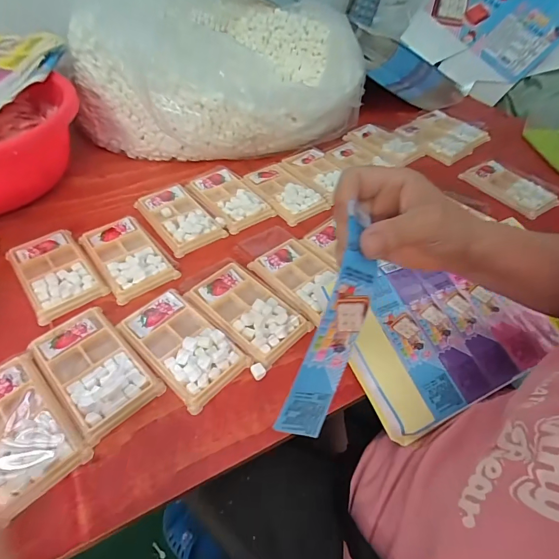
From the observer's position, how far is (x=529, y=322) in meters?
0.443

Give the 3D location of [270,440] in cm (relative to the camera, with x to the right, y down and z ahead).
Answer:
(-0.9, 14.7, 34.6)

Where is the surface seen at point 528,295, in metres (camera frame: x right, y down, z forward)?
(0.226, 0.014, 0.351)

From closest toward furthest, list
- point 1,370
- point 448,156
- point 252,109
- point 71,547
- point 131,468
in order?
point 71,547, point 131,468, point 1,370, point 252,109, point 448,156

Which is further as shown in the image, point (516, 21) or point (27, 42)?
point (516, 21)

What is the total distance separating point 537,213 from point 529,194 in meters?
0.037

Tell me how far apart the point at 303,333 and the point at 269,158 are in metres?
0.355

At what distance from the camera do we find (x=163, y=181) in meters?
0.602

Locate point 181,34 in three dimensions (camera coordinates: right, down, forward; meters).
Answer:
(-0.142, -0.353, 0.530)

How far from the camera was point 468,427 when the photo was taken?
0.338 metres

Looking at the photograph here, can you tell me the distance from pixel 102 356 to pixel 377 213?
0.299 m

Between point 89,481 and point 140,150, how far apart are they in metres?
0.497

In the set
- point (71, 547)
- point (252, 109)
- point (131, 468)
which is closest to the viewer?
point (71, 547)

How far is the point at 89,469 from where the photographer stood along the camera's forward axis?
318mm

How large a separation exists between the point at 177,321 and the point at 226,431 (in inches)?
5.10

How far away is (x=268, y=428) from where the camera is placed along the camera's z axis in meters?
0.352

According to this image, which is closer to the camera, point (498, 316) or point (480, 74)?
point (498, 316)

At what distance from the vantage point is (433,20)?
84.9 centimetres

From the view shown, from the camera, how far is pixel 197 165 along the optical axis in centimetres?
62.8

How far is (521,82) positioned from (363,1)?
16.21 inches

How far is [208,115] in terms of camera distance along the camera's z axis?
566mm

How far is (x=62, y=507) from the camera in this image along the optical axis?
298 millimetres

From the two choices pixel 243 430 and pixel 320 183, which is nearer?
pixel 243 430
